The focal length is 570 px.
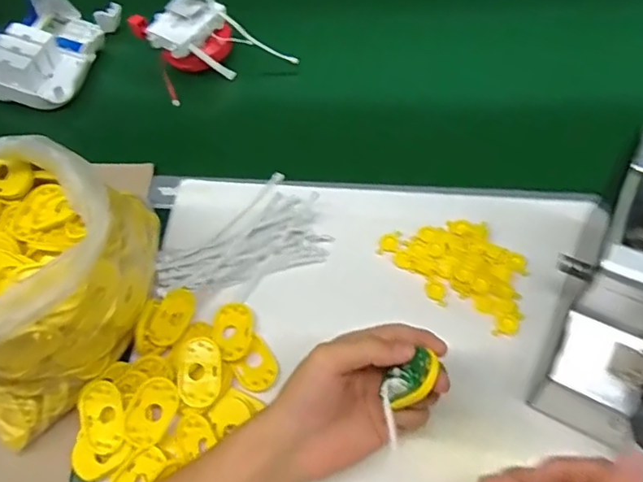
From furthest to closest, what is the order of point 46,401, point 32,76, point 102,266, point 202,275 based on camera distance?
point 32,76, point 202,275, point 46,401, point 102,266

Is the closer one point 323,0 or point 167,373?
point 167,373

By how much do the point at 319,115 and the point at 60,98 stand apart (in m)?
0.386

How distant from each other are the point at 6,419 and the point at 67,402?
0.181 ft

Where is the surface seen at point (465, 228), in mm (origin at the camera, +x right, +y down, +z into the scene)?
(134, -16, 566)

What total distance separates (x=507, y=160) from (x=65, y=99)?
0.676m

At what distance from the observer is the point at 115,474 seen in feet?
1.539

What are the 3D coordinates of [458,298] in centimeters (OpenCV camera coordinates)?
(11.8, 4.7, 53.6)

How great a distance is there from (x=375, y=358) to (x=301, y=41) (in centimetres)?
56.1

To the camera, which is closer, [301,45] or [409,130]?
[301,45]

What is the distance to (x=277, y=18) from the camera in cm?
80.5

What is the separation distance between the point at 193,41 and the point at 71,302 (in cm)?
38.4

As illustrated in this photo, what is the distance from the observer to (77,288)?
0.382 meters

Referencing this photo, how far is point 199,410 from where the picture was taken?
48.3 centimetres

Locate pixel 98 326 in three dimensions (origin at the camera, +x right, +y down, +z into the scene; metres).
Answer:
(-0.171, 0.064, 0.428)

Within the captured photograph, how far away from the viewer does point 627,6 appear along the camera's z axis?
0.834m

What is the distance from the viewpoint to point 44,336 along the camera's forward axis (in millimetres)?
388

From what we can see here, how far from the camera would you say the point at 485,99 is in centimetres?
90.7

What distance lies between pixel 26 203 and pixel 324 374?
0.918 ft

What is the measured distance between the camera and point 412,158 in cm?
93.1

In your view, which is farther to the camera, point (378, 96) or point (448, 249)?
point (378, 96)

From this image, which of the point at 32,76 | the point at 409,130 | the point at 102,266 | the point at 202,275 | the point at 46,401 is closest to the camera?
the point at 102,266

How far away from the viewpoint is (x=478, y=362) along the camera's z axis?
506 millimetres
